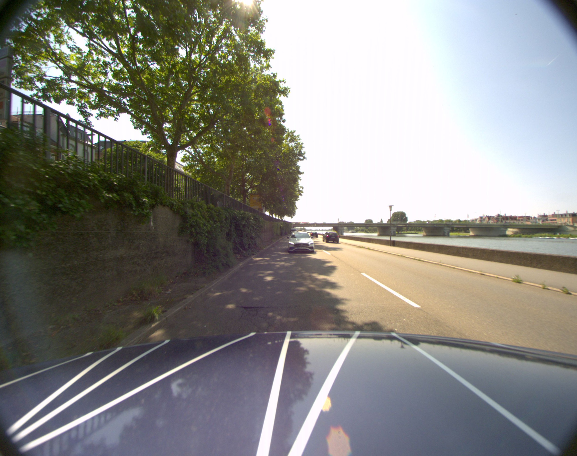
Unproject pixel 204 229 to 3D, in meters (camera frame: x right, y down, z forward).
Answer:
(-3.14, -0.04, 7.45)

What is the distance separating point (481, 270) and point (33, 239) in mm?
13005

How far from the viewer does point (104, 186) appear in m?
3.32

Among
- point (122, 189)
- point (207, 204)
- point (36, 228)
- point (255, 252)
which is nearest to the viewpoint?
point (36, 228)

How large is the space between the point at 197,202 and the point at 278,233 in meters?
35.2

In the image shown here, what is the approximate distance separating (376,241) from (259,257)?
15.9 metres

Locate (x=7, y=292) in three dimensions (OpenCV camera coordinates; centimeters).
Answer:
(-346, 76, 249)

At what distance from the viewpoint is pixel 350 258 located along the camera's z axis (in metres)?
12.6

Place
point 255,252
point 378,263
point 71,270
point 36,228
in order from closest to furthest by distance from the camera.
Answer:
point 36,228
point 71,270
point 378,263
point 255,252

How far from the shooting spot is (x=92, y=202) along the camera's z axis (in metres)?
3.22

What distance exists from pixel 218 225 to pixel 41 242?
6452 mm

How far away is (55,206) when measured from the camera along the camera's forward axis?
8.63 feet

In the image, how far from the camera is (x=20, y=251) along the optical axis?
2418 mm

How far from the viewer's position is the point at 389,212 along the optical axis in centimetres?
1945

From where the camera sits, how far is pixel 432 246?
15348mm

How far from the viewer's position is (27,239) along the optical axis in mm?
2540

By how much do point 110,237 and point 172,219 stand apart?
2091 millimetres

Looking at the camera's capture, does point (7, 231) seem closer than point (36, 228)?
Yes

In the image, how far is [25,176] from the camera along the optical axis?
2.34 meters

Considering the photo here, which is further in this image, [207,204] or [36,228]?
[207,204]

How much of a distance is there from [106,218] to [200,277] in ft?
10.8

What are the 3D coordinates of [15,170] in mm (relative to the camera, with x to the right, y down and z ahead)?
(-2935, -636, 2169)

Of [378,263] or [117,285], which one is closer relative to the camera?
[117,285]
